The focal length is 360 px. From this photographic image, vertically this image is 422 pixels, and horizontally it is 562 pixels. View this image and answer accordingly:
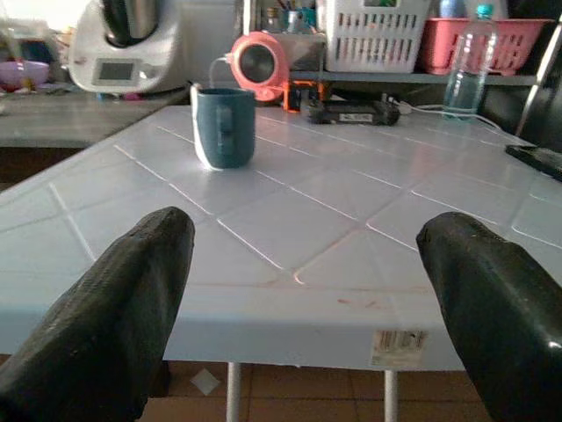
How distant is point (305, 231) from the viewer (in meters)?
0.305

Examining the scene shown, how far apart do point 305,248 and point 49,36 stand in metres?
1.254

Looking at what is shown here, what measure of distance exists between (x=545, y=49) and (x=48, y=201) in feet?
3.295

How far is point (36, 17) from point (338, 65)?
96.8 cm

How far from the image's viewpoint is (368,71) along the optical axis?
2.677 ft

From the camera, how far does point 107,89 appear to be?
894 millimetres

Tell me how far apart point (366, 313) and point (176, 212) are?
0.158 m

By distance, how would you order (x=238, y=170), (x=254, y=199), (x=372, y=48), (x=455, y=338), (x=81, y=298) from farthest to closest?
(x=372, y=48) → (x=238, y=170) → (x=254, y=199) → (x=455, y=338) → (x=81, y=298)

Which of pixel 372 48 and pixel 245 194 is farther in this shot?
pixel 372 48

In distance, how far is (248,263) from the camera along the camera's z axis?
0.856 feet

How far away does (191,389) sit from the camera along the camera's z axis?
94.3cm

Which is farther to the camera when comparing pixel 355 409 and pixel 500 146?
pixel 355 409

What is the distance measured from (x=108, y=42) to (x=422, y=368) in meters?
1.039

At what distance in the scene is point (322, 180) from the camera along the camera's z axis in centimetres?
41.6

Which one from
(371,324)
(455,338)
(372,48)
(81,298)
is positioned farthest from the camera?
(372,48)

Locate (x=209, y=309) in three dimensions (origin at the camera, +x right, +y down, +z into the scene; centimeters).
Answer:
(-4.2, 6.3, 21.5)

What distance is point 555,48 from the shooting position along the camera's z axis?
0.787m

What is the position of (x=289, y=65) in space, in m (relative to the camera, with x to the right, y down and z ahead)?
(0.024, -0.325, 0.827)

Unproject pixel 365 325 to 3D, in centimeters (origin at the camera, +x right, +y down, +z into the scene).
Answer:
(5.0, 7.0, 20.6)

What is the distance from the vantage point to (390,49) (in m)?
0.792

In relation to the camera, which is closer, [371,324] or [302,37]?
[371,324]

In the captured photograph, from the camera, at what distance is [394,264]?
26.4cm

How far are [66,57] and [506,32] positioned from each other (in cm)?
119.9
